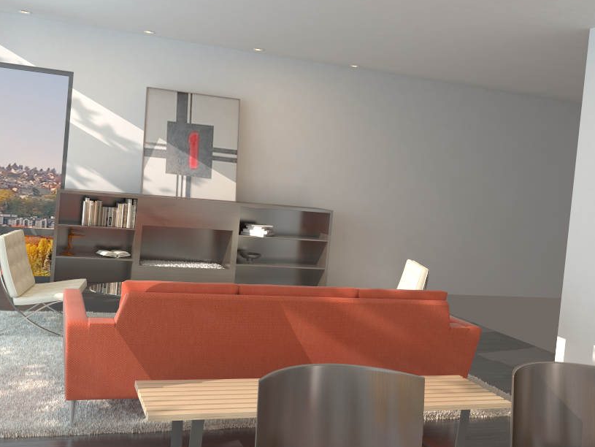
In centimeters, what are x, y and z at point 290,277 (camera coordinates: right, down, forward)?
(-9, 74, 883)

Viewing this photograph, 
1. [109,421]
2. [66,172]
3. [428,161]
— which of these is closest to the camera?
[109,421]

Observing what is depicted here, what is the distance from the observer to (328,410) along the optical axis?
70.7 inches

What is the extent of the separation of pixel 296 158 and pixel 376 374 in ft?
23.5

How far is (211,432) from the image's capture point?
373cm

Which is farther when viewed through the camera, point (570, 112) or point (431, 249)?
point (570, 112)

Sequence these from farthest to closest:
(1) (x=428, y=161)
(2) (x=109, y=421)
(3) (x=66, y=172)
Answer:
1. (1) (x=428, y=161)
2. (3) (x=66, y=172)
3. (2) (x=109, y=421)

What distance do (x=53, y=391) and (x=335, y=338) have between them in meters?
1.78

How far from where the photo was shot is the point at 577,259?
19.9 feet

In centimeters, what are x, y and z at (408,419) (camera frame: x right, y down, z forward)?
(30, 53, 179)

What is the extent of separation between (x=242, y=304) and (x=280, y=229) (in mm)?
5063

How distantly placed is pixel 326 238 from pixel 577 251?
3235mm

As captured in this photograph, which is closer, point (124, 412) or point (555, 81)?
point (124, 412)

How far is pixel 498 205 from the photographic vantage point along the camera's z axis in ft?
33.2

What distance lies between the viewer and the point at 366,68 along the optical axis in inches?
353

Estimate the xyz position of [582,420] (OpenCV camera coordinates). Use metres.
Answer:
(0.90, 0.62, 2.09)

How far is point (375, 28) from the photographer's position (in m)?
6.71

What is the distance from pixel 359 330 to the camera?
397 cm

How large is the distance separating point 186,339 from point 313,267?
4822mm

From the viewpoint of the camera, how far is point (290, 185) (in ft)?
29.1

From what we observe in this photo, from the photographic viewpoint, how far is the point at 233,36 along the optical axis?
301 inches

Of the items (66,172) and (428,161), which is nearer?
(66,172)

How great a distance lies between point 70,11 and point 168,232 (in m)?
2.72
